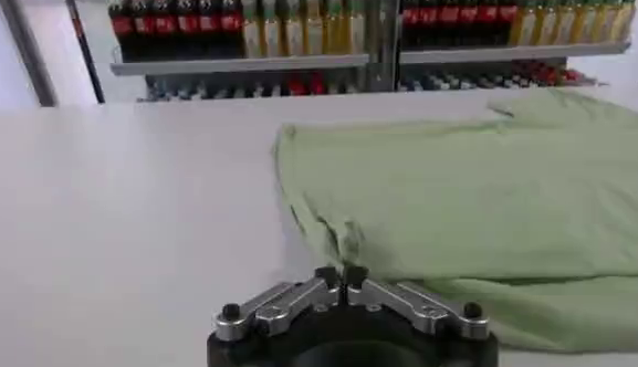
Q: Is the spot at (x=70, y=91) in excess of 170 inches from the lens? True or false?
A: False
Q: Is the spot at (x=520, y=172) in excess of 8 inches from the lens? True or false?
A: True
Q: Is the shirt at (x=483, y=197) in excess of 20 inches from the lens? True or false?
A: False
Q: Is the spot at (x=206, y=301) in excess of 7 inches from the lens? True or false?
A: True
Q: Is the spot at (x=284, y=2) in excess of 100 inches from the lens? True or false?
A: False
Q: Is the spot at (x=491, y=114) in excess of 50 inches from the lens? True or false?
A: False
